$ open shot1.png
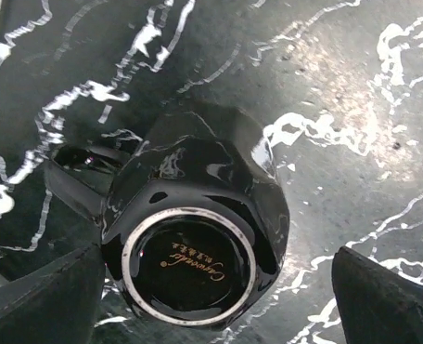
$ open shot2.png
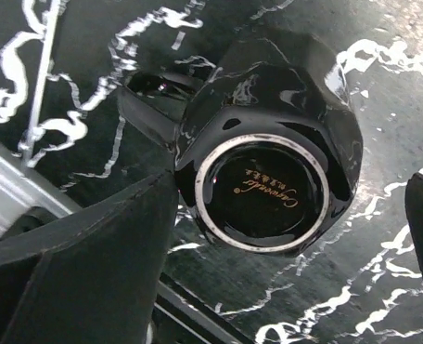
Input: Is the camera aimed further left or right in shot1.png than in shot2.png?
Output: right
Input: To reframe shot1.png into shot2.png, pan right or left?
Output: left
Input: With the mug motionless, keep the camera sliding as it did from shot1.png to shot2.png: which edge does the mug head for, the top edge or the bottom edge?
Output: the top edge
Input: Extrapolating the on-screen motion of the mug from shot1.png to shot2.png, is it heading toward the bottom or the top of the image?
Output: the top
